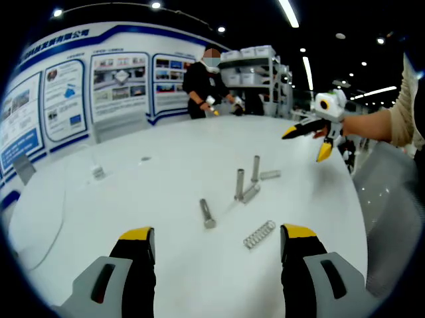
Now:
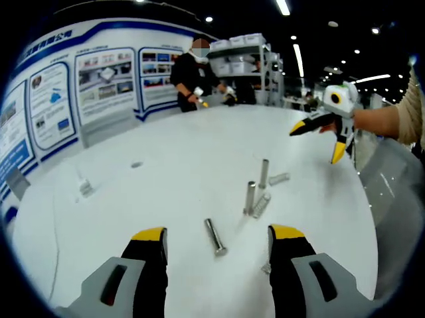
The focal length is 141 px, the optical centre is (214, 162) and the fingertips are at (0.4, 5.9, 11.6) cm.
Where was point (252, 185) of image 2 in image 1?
[240, 172]
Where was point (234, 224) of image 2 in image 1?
[225, 206]
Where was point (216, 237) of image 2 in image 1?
[207, 212]
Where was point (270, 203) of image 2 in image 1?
[259, 193]
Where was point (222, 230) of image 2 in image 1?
[214, 209]
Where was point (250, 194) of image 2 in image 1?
[239, 180]
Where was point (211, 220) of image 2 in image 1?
[205, 200]
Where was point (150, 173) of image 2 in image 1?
[156, 166]
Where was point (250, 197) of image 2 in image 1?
[240, 183]
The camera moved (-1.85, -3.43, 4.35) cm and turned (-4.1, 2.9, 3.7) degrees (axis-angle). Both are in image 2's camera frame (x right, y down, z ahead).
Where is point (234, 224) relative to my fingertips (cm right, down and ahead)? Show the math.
Same point in image 1: (225, 206)
Lens distortion: too large to triangulate
Estimated depth ≈ 19.0 cm
Right of the camera ≈ 2.8 cm
Down from the camera ≈ 9.2 cm
Offset = (right, down, depth) − fingertips = (2.8, 9.2, 19.0) − (0.4, 5.9, 11.6) = (2.4, 3.3, 7.4) cm
Would closing now pinch that exact spot? no
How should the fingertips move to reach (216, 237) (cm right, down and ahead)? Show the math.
Same point in image 1: (207, 212)
Lens distortion: too large to triangulate
Estimated depth ≈ 16.3 cm
Right of the camera ≈ 0.2 cm
Down from the camera ≈ 9.7 cm
Offset = (right, down, depth) − fingertips = (0.2, 9.7, 16.3) − (0.4, 5.9, 11.6) = (-0.2, 3.8, 4.7) cm
Would closing now pinch that exact spot? no
